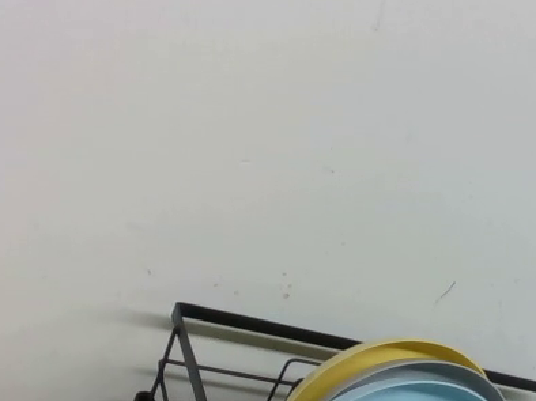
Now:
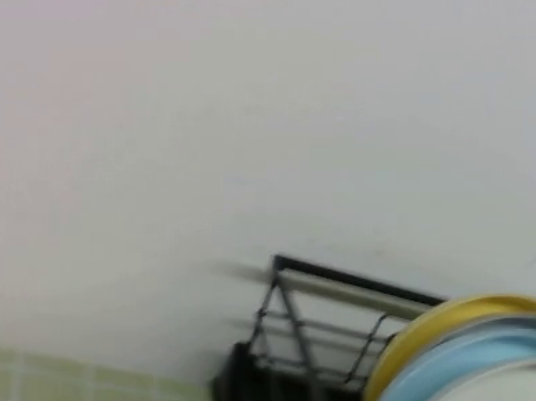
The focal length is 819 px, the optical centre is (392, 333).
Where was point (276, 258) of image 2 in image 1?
[179, 306]
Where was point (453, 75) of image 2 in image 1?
[349, 126]
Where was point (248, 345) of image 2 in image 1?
[152, 395]
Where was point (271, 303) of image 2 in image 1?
[172, 351]
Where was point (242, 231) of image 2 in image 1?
[140, 281]
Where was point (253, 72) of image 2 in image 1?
[145, 125]
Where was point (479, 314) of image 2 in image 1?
[379, 364]
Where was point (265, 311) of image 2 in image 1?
[167, 360]
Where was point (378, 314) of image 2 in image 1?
[286, 357]
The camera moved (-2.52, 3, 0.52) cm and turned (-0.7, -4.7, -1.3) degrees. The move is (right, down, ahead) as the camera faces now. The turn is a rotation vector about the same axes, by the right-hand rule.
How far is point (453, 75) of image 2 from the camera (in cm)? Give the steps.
Match in image 1: (349, 126)
Lens distortion: small
Without the rotation = (349, 126) rotated by (0.7, 4.7, 1.3) degrees = (421, 115)
Disparity in y = 115 - 75 = 40 px
Pixels from centre = 115 - 333 = -218 px
Depth = (focal length × move down - pixels from centre × move ahead) / disparity = (819 × 3 - (-218) × 0.52) / 40 = (2457 - (-113.36)) / 40 = 2570.36 / 40 = 64.3 cm
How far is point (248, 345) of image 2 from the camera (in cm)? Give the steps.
Match in image 1: (152, 395)
Lens distortion: small
Without the rotation = (152, 395) rotated by (0.7, 4.7, 1.3) degrees = (222, 379)
Disparity in y = 379 - 345 = 34 px
Pixels from centre = 379 - 333 = 46 px
Depth = (focal length × move down - pixels from centre × move ahead) / disparity = (819 × 3 - 46 × 0.52) / 34 = (2457 - 23.92) / 34 = 2433.08 / 34 = 71.6 cm
